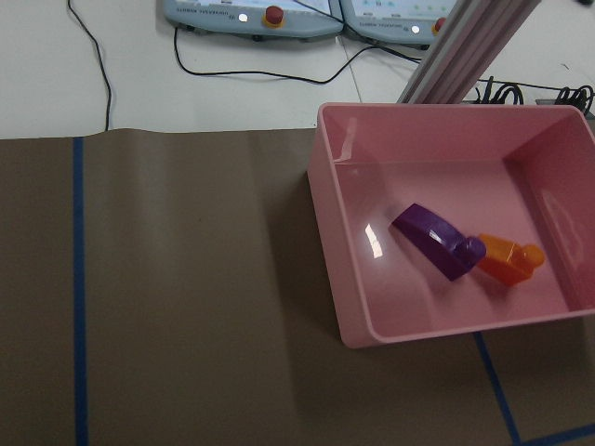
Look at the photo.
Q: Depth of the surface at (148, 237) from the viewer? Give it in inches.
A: 17.5in.
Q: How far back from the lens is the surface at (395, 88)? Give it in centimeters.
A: 75.1cm.
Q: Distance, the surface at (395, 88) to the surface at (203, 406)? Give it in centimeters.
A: 59.7cm.
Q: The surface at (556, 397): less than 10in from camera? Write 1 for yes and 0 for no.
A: 0
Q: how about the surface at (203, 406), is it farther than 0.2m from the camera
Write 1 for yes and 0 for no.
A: 1
